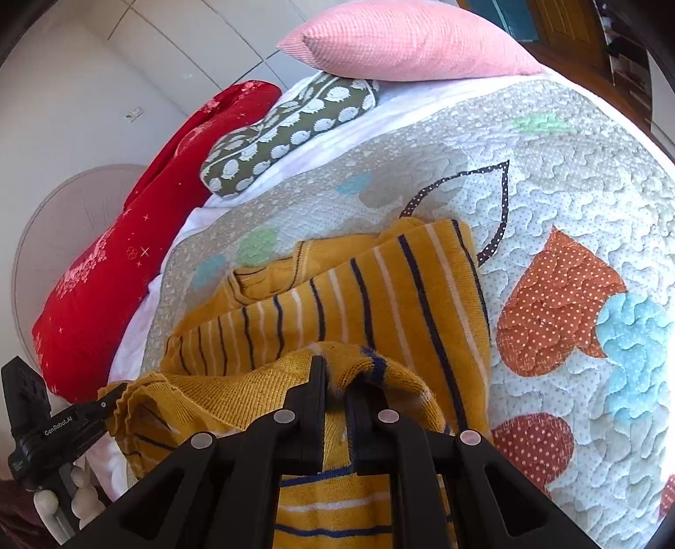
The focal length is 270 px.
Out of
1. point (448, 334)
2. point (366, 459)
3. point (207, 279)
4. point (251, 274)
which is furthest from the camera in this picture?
point (207, 279)

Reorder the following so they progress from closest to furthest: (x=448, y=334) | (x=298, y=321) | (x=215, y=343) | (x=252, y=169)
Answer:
(x=448, y=334)
(x=298, y=321)
(x=215, y=343)
(x=252, y=169)

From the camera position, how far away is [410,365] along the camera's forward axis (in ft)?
0.492

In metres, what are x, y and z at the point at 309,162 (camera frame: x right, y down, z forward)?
(-0.047, -0.195, 0.434)

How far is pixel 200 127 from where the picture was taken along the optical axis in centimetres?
83.9

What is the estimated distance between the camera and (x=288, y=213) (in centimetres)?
35.6

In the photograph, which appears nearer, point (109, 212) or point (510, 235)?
point (510, 235)

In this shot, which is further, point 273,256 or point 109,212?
point 109,212

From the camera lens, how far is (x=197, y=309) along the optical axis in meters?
0.350

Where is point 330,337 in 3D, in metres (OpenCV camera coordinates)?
(-0.005, 0.047, 0.195)

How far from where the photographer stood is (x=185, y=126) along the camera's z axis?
0.936 metres

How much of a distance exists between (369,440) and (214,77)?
2320 mm

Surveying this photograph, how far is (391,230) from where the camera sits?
0.695 feet

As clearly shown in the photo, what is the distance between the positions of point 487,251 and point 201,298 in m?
0.403

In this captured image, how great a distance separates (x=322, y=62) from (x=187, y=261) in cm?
45.1

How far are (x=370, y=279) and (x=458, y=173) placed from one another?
14.5cm

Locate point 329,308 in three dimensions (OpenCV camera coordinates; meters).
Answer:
(-0.006, 0.026, 0.208)

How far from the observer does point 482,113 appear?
0.271m

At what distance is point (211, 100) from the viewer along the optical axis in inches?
37.76

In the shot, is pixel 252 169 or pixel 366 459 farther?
pixel 252 169

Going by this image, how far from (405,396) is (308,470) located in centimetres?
5.7

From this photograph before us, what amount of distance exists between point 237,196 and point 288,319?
1.289ft

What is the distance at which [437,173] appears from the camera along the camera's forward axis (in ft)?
0.812
